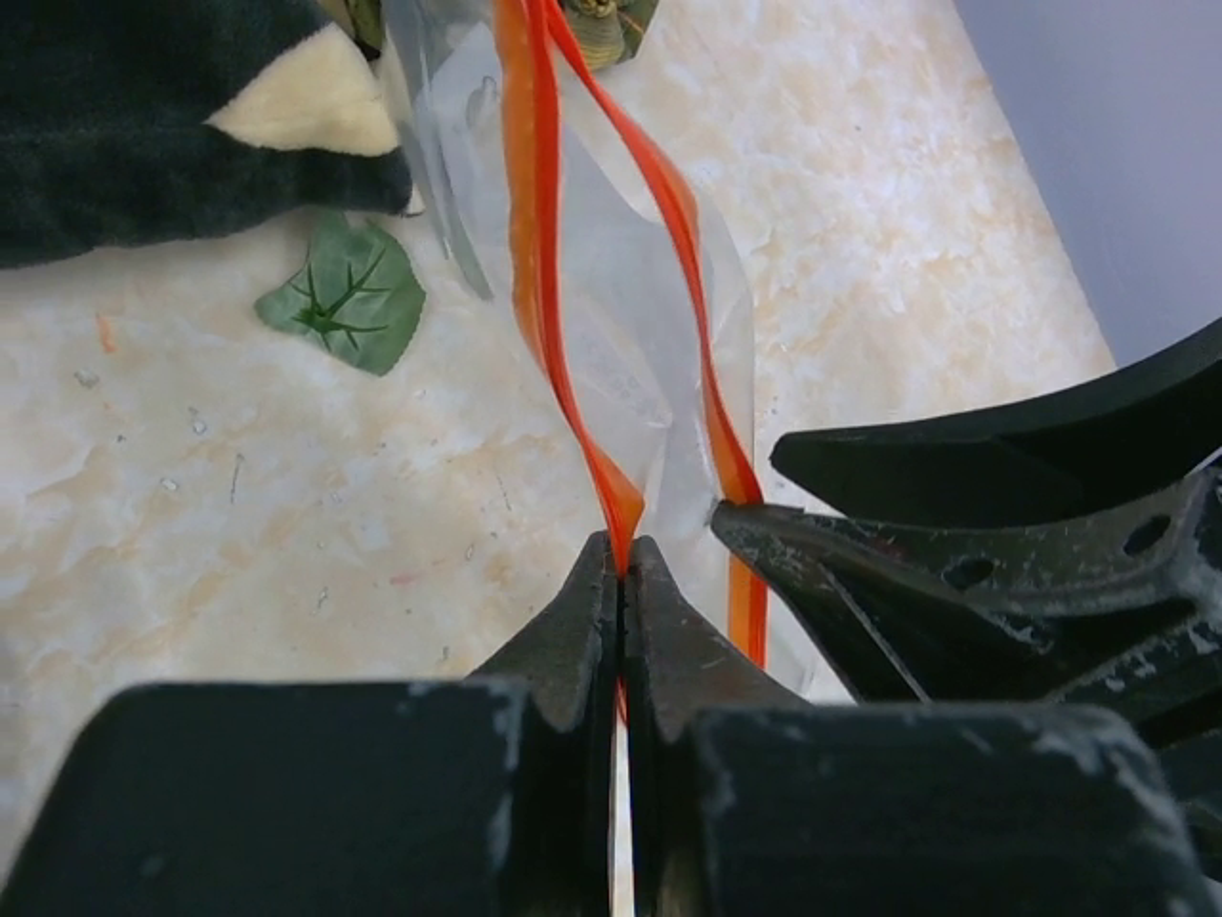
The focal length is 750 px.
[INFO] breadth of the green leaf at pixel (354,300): 2.0 in
